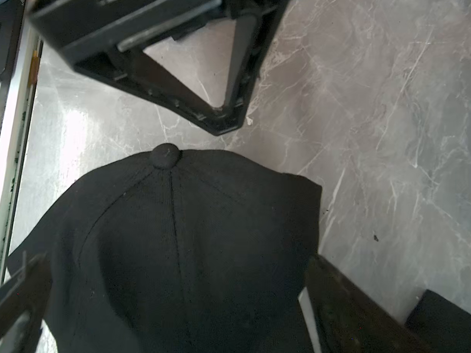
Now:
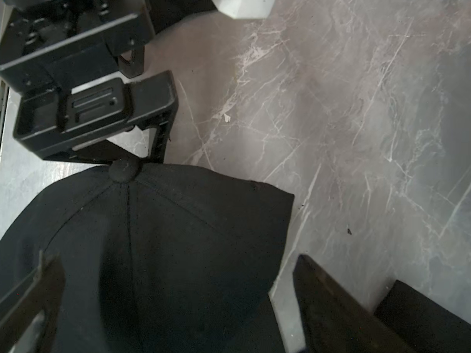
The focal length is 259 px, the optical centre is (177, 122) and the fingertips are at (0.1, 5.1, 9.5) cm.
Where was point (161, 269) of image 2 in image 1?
[207, 258]
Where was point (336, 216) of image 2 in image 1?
[361, 222]
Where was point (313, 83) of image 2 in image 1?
[335, 88]
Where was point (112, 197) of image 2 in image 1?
[154, 183]
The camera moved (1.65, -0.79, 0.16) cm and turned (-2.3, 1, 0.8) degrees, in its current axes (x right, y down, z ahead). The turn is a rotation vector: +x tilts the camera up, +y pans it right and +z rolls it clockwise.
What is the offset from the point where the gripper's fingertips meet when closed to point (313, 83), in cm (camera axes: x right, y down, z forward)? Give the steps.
In image 1: (335, 88)
Lens distortion: small
Corrected for the turn = (335, 88) rotated by (2.3, -1, -0.8) degrees = (329, 76)
Parallax in x = 329 - 313 = 16 px
Pixels from centre = 329 - 177 = 152 px
Depth = (focal length * move right - pixels from centre * move ahead) / parallax = (259 * 1.65 - 152 * 0.16) / 16 = (427.35 - 24.32) / 16 = 403.03 / 16 = 25.2 cm
Right of the camera ~ 13.2 cm
Down from the camera ~ -3.5 cm
Offset = (right, down, depth) - fingertips = (13.2, -3.5, 25.2) - (0.1, 5.1, 9.5) = (13.1, -8.6, 15.7) cm
Would closing now pinch that exact spot? no
